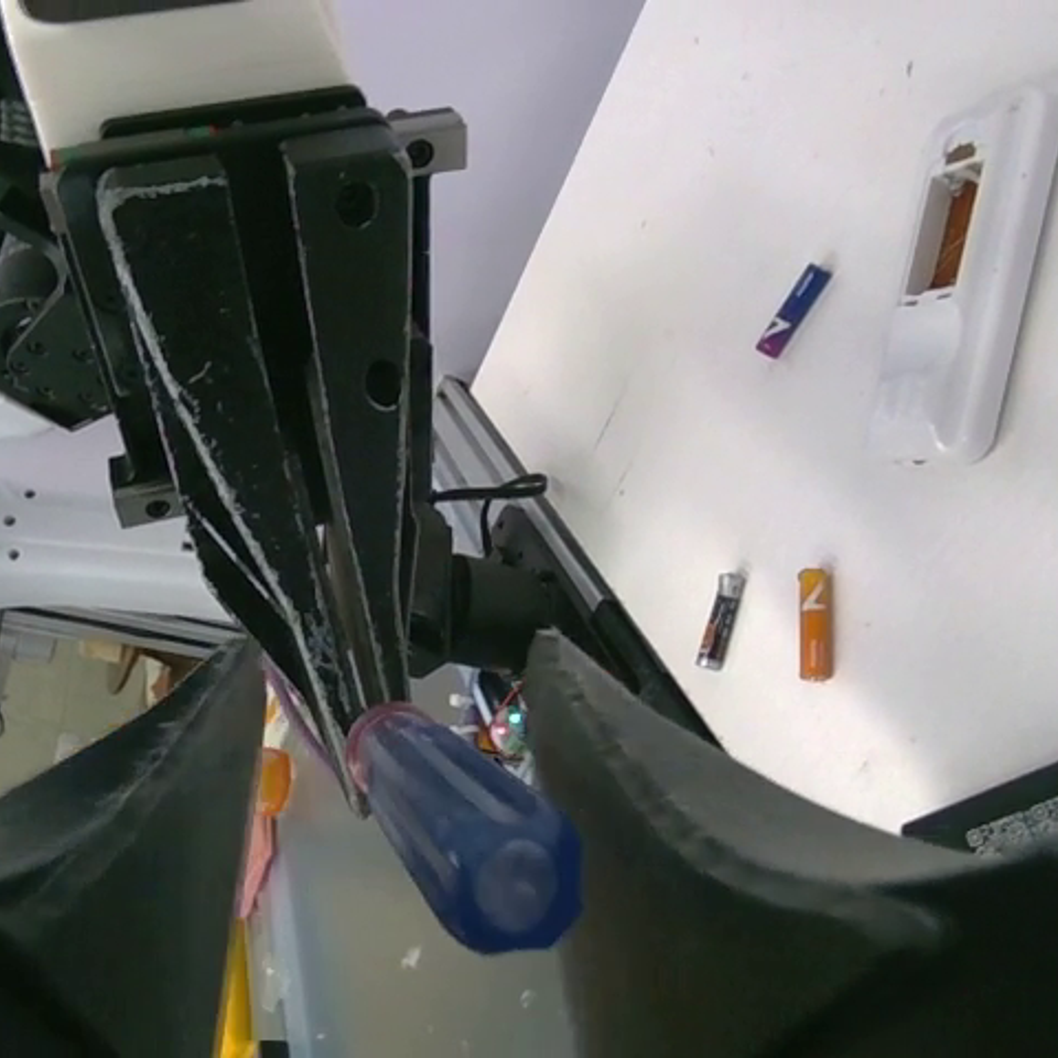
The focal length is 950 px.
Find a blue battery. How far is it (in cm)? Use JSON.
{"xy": [814, 276], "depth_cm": 40.7}
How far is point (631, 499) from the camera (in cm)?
50.9
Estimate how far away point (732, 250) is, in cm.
47.7
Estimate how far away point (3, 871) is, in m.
0.061
